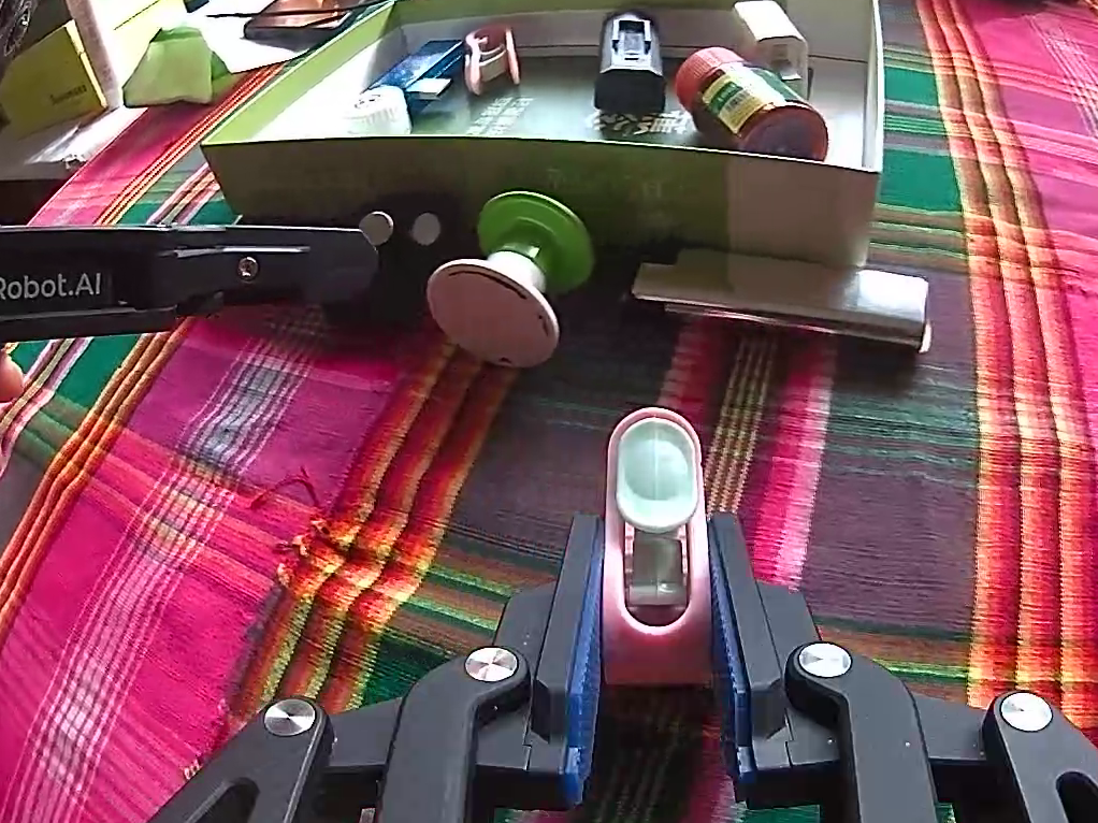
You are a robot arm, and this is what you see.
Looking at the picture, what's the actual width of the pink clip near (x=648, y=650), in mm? 17 mm.
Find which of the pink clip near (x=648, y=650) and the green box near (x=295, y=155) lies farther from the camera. The green box.
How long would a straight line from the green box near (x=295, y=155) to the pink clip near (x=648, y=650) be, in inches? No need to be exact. 8 in.
